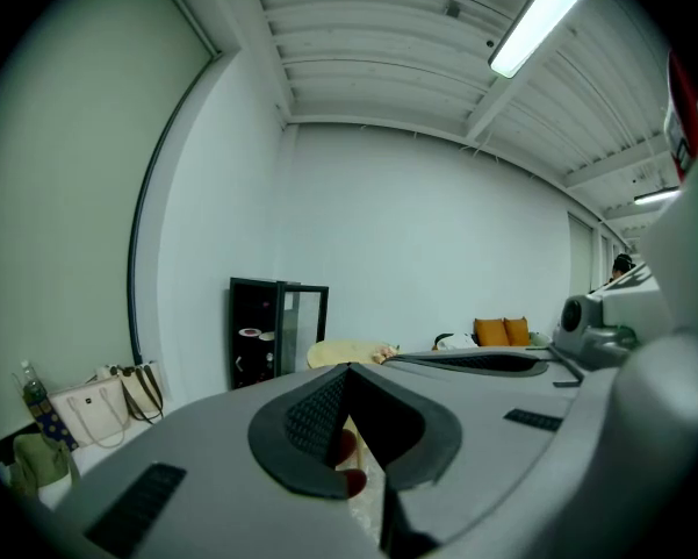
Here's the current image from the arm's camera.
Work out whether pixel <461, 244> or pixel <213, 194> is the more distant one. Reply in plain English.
Of pixel <461, 244> and pixel <213, 194>, the one sitting further away is pixel <461, 244>.
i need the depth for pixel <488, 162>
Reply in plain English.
The camera is separated from pixel <488, 162> by 154 cm.
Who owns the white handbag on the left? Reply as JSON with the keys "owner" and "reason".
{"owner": null, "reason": "The photo does not show who the handbag belongs to."}
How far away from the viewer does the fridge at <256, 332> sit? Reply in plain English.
Seen from the camera, the fridge at <256, 332> lies at a depth of 111 cm.
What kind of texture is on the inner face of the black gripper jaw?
It has a fine, raised, grid-like texture.
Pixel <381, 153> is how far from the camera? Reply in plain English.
The range from the camera to pixel <381, 153> is 156 cm.
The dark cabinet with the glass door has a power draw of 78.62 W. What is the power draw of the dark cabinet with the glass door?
Its power draw is 78.62 W.
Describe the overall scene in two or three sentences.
A wide-angle view shows a room with pale walls and a white beamed ceiling, with a grey and black gripper filling the foreground. Bags sit along the left side, and a dark cabinet with its glass door open stands near the corner. Cushions lie further back on the right.
